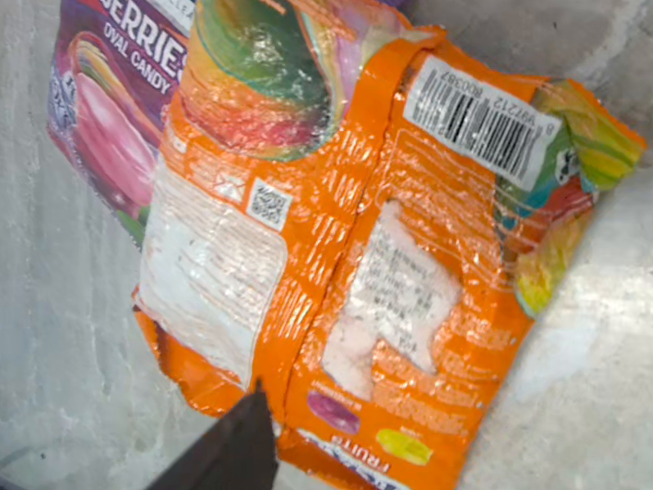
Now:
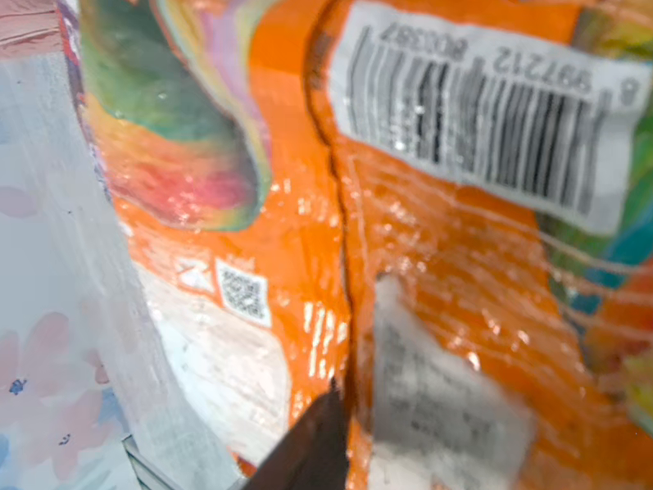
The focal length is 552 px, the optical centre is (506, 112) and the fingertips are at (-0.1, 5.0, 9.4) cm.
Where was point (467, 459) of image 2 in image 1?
[407, 320]
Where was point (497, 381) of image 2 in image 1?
[445, 267]
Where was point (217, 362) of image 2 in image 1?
[221, 253]
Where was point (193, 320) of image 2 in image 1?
[210, 221]
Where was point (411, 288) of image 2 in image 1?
[406, 208]
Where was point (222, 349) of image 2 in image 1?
[230, 244]
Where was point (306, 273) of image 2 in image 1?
[330, 194]
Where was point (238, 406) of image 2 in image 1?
[229, 286]
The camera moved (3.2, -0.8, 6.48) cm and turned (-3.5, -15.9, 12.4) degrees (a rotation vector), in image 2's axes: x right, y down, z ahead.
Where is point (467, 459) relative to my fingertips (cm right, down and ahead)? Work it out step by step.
Match in image 1: (407, 320)
Lens distortion: small
Without the rotation = (407, 320) rotated by (3.5, 15.9, -12.4) degrees = (603, 282)
Disparity in y = 282 − 459 = -177 px
Pixels from centre = 282 − 112 = 170 px
Depth = (focal length × move down − pixels from centre × move ahead) ÷ disparity = (552 × (-0.8) − 170 × 6.48) ÷ (-177) = (-441.6 − 1101.6) ÷ (-177) = -1543.2 ÷ (-177) = 8.7 cm
Right of the camera ≈ -0.6 cm
Down from the camera ≈ 5.1 cm
Offset = (right, down, depth) − fingertips = (-0.6, 5.1, 8.7) − (-0.1, 5.0, 9.4) = (-0.5, 0.1, -0.7) cm
Between the fingers? yes
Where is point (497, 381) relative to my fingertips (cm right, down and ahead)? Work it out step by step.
Match in image 1: (445, 267)
Lens distortion: small
Without the rotation = (445, 267) rotated by (3.5, 15.9, -12.4) degrees = (629, 226)
Disparity in y = 226 − 381 = -155 px
Pixels from centre = 226 − 112 = 114 px
Depth = (focal length × move down − pixels from centre × move ahead) ÷ disparity = (552 × (-0.8) − 114 × 6.48) ÷ (-155) = (-441.6 − 738.72) ÷ (-155) = -1180.32 ÷ (-155) = 7.6 cm
Right of the camera ≈ -0.1 cm
Down from the camera ≈ 3.5 cm
Offset = (right, down, depth) − fingertips = (-0.1, 3.5, 7.6) − (-0.1, 5.0, 9.4) = (0.0, -1.5, -1.8) cm
Between the fingers? no
